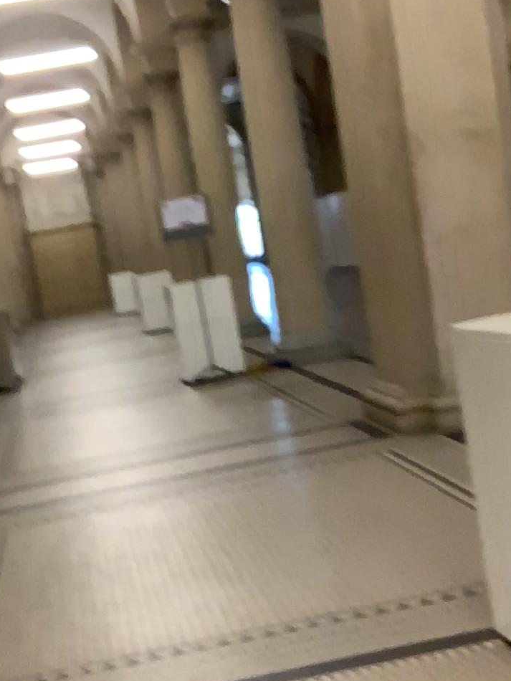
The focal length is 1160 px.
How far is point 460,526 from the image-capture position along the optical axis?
4870 millimetres

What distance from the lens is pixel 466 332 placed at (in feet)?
10.6

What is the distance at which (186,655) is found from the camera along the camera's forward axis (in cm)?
386

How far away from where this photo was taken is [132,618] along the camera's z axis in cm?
433
